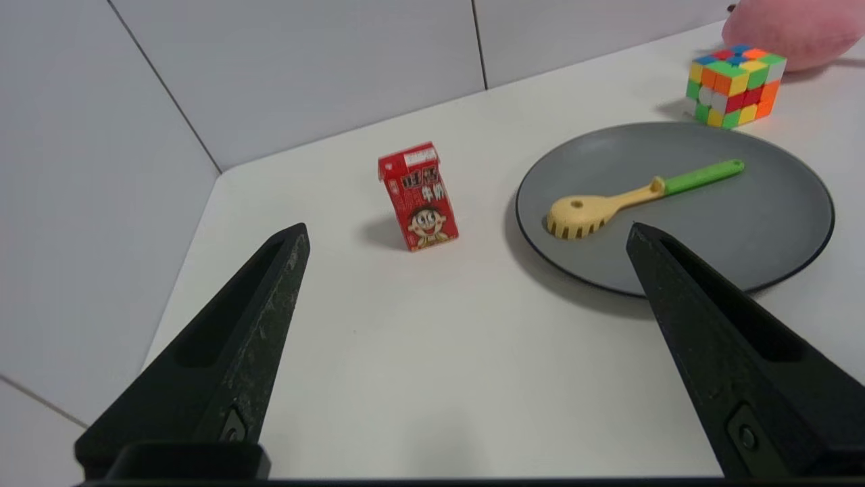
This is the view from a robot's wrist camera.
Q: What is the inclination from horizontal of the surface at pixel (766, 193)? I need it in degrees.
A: 19 deg
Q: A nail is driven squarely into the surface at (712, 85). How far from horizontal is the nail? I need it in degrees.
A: 2 deg
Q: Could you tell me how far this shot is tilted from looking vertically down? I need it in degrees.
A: 49 deg
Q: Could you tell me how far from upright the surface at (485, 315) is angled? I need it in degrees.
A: 90 deg
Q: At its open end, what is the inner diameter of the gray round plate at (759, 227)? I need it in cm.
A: 21 centimeters
